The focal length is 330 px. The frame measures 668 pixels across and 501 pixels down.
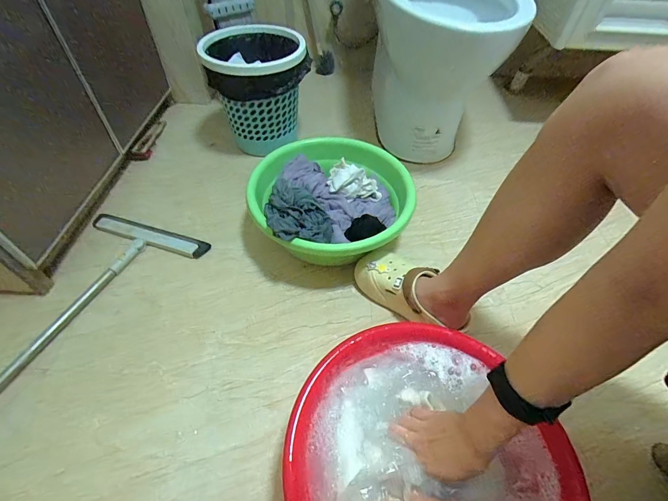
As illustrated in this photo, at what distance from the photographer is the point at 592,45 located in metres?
0.890

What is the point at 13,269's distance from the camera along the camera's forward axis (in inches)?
24.53

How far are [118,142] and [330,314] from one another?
70.7cm

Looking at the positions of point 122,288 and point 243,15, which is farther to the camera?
point 243,15

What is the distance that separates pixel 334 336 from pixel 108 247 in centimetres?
55.7

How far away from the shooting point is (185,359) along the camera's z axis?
60.9cm

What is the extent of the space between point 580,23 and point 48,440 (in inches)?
56.09

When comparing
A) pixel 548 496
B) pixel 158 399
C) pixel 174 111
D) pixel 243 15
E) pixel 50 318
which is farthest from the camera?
pixel 174 111

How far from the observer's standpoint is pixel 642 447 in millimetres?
552

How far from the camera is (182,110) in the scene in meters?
1.122

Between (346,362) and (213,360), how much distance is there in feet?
0.868

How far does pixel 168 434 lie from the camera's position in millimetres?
536

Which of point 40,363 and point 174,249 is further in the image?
point 174,249

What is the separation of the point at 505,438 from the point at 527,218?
273 millimetres

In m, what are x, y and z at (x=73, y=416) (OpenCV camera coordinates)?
(-0.429, 0.274, 0.539)

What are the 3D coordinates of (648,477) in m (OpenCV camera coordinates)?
(0.499, 0.361, 0.528)

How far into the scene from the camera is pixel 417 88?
3.008 ft

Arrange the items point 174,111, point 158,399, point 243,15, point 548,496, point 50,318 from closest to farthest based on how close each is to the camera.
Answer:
point 548,496, point 158,399, point 50,318, point 243,15, point 174,111

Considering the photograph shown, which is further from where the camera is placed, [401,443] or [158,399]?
[158,399]

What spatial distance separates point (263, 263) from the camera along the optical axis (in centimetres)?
74.2

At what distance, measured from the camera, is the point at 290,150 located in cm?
79.7

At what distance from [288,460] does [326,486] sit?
5.7cm

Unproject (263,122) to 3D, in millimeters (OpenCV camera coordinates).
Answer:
(-186, -338, 873)
